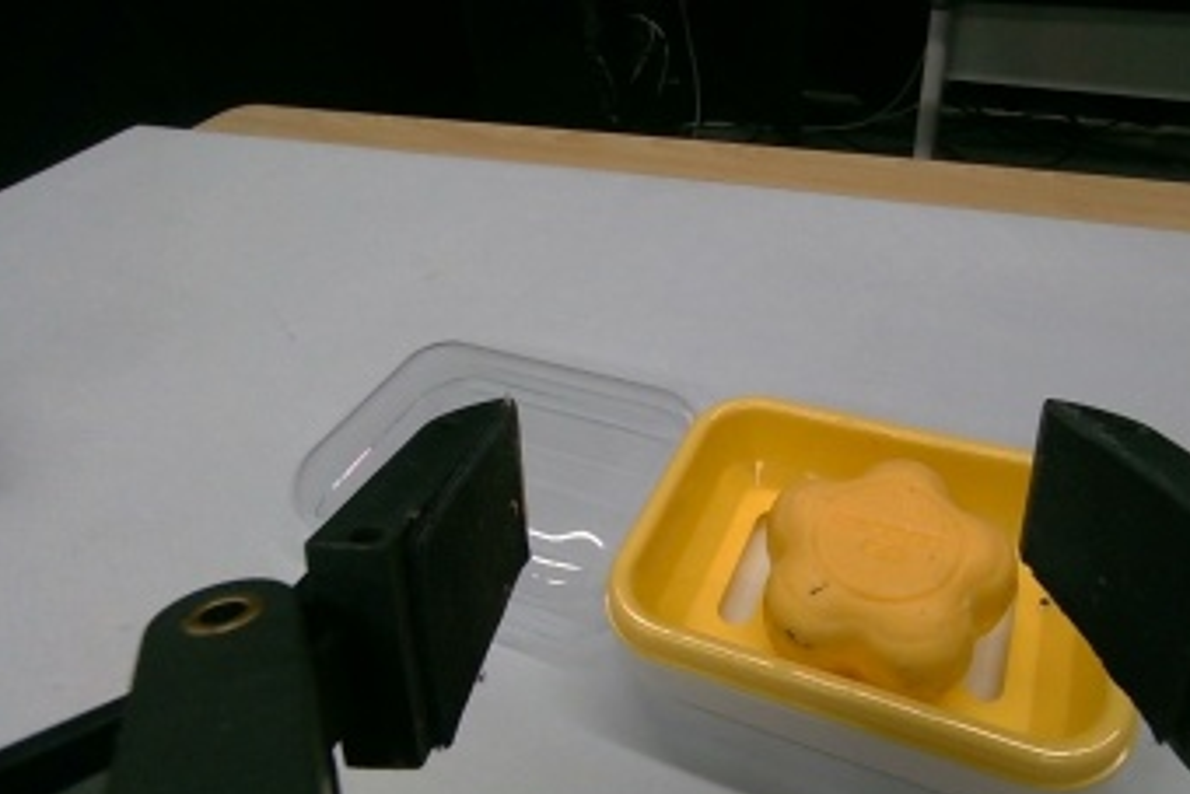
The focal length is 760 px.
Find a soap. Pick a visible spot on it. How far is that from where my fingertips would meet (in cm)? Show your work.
Where the fingertips would meet: pixel (769, 463), depth ≈ 11.2 cm
Soap: pixel (890, 571), depth ≈ 18.3 cm
Forward = object depth - fingertip depth = 18.3 - 11.2 = 7.1 cm
Right of the fingertips ≈ 3.5 cm
Down from the fingertips ≈ 3.0 cm
Straight-line distance = √(forward² + right² + down²) = √(7.1² + 3.5² + 3.0²) = 8.5 cm
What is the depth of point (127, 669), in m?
0.235
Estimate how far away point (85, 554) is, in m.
0.271
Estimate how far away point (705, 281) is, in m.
0.359
